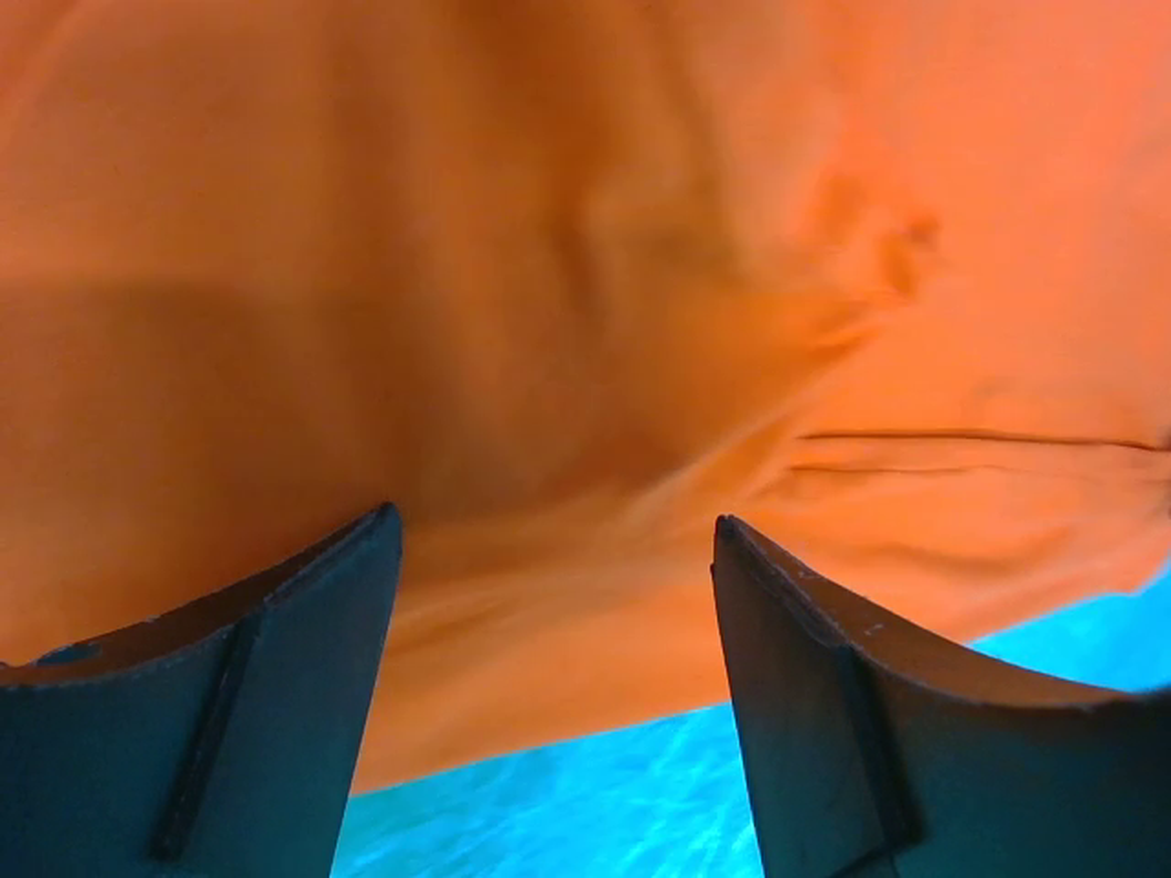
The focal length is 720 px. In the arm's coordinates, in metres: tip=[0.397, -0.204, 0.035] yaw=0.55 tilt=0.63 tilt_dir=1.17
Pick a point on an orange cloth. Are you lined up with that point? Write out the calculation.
Orange cloth: at (582, 278)
Where the gripper would land if lowered vertically: (512, 481)
Offset right in the picture ≈ 0.017 m
Offset up in the picture ≈ 0.046 m
Picture right, in the arm's axes = (cos(yaw), sin(yaw)) = (cos(0.55), sin(0.55)) = (0.853, 0.523)
Picture up, in the arm's axes = (-sin(yaw), cos(yaw)) = (-0.523, 0.853)
Move = offset right × picture right + offset up × picture up = 0.017 × (0.853, 0.523) + 0.046 × (-0.523, 0.853) = (-0.010, 0.048) m
Goal = tip + move = (0.397, -0.204) + (-0.010, 0.048) = (0.387, -0.156) m
Distance to move = √((-0.010)² + 0.048²) = 0.049 m
Lined up (within 0.02 m)? 0.049 ≥ 0.02, so no
